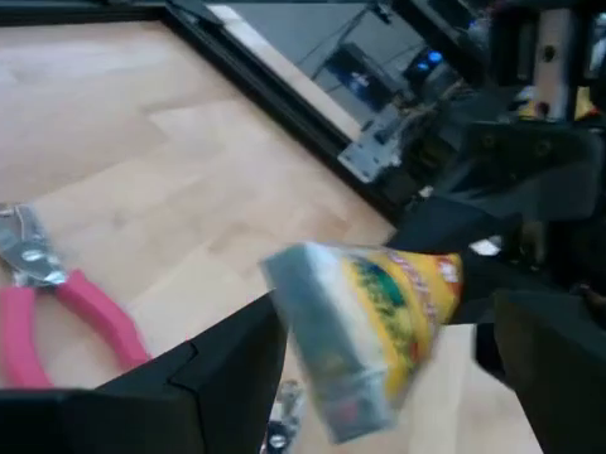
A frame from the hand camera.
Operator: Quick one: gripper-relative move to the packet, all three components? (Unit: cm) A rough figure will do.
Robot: 1 centimeter to the left, 1 centimeter up and 2 centimeters back
